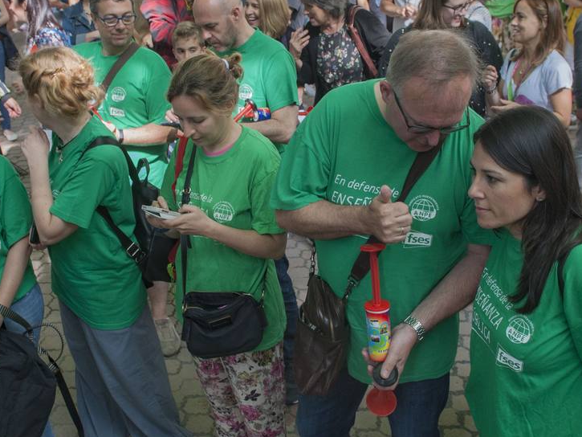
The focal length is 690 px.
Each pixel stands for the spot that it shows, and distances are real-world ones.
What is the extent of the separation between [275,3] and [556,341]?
3190mm

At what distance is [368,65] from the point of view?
448 cm

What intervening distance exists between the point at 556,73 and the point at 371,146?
2.22m

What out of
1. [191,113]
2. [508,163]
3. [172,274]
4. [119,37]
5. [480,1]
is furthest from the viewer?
[480,1]

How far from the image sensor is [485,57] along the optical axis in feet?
13.7

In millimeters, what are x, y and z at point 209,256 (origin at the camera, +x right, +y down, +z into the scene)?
(-315, 145, 2672)

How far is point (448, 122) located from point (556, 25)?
2418 millimetres

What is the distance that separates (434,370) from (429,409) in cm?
15

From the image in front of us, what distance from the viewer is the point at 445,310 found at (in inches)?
89.2

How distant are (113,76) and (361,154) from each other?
186 centimetres

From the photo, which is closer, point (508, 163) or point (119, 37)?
point (508, 163)

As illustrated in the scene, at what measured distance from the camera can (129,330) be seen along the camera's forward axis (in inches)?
119

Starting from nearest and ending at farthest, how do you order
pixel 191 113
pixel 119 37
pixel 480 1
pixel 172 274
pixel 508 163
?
pixel 508 163 < pixel 191 113 < pixel 172 274 < pixel 119 37 < pixel 480 1

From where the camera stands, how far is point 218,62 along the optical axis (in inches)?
99.3

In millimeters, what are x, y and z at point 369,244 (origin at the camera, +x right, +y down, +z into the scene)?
(250, 81, 2210)

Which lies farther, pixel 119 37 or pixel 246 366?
pixel 119 37

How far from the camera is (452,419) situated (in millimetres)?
3626

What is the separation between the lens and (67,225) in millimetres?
2643

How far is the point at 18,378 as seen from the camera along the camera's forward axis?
278cm

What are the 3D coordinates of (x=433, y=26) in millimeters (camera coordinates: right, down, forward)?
(876, -1180, 4155)

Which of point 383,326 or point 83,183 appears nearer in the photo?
point 383,326

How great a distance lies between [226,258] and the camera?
2665 mm

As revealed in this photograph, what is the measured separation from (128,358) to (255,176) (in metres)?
1.07
